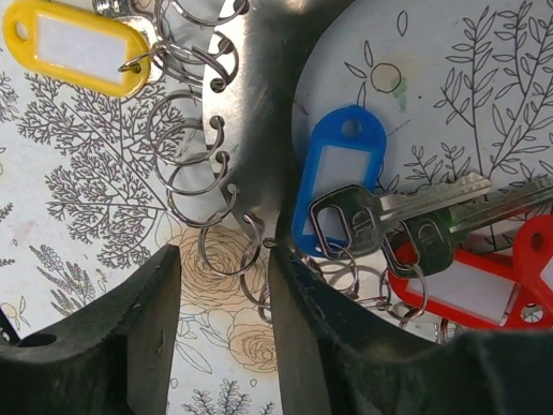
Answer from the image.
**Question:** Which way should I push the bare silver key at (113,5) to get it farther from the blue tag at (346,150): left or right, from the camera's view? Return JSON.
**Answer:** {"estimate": "left"}

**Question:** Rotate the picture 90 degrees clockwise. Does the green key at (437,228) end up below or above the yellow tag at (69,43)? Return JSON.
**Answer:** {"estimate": "below"}

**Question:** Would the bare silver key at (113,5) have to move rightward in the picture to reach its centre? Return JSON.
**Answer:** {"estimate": "yes"}

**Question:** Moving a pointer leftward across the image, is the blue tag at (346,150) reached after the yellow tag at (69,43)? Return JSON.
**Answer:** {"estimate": "no"}

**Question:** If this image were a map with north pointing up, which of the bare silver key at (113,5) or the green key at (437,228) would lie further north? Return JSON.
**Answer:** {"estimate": "the bare silver key"}

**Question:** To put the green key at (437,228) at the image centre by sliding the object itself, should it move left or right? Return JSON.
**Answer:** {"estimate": "left"}

